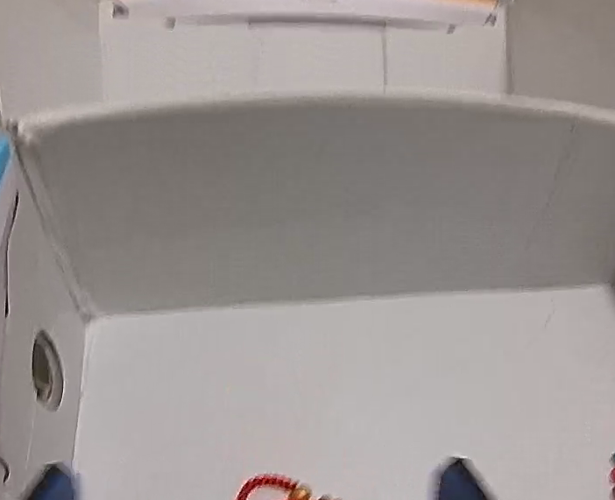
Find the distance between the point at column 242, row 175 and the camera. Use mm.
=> 221 millimeters from the camera.
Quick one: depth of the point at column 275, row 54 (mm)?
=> I'd estimate 411 millimeters.
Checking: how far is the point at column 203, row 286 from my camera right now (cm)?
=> 26.3 centimeters, roughly.
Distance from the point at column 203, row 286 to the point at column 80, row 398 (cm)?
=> Estimated: 8.2 centimeters.
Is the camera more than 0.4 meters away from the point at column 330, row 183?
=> no
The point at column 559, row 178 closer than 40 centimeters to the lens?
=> yes
